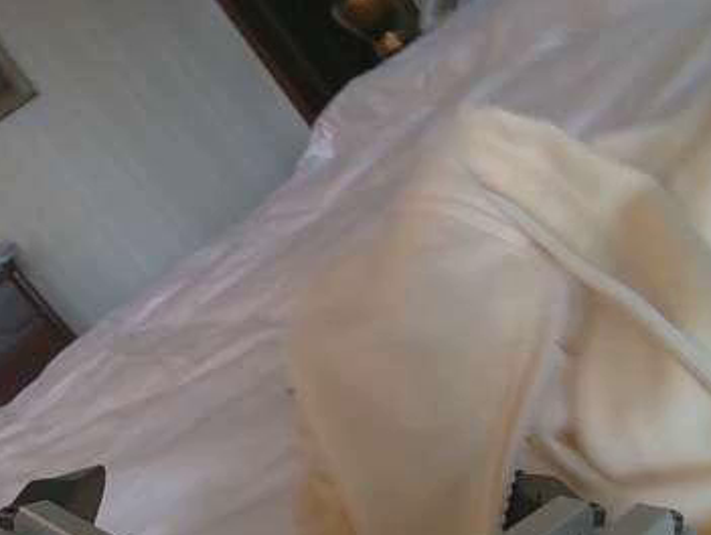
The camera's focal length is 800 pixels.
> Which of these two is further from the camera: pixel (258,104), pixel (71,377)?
pixel (258,104)
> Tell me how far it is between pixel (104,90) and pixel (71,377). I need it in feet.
8.5
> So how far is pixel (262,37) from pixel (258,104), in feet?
1.0
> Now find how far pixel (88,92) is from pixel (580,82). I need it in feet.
10.2
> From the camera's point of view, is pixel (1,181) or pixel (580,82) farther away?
pixel (1,181)
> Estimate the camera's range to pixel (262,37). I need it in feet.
12.4
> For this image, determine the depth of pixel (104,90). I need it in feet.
11.6
